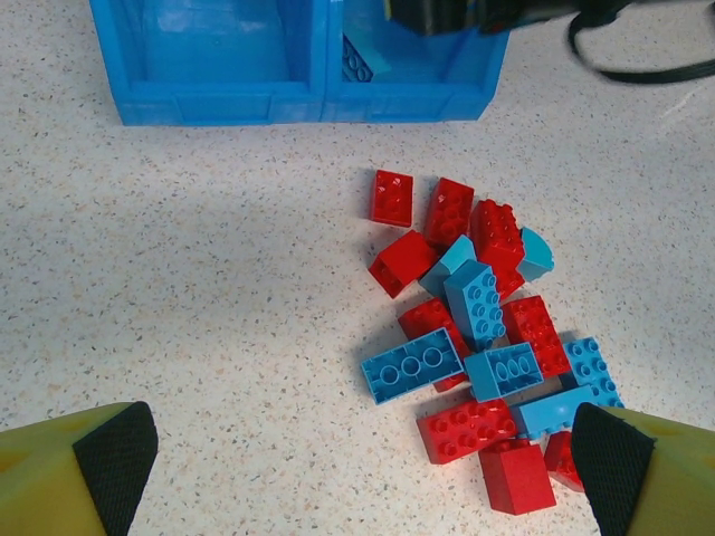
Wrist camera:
Estimate how far from the lens the spot at pixel <627, 56> is. Answer in mm.
Approx. 543 mm.
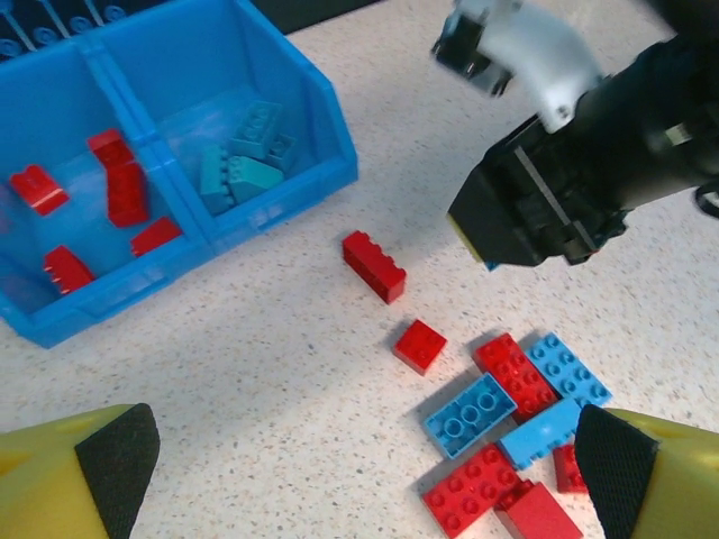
Estimate how far from the lens the spot at pixel <489, 343> is. Answer in mm.
Approx. 347 mm.
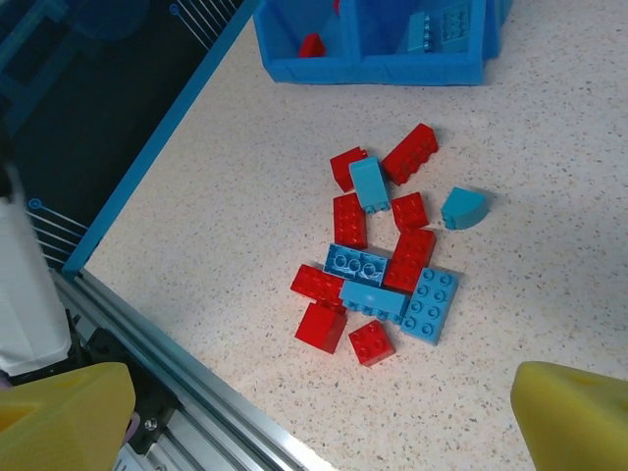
Estimate how far from the lens the spot at pixel <467, 297> is. Answer in mm.
Approx. 352 mm.
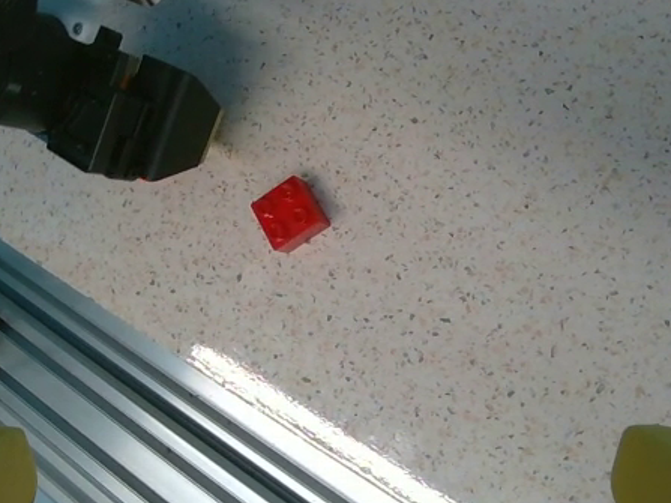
Estimate how far from the lens the spot at pixel <8, 29> is. Answer in mm.
Approx. 212 mm.
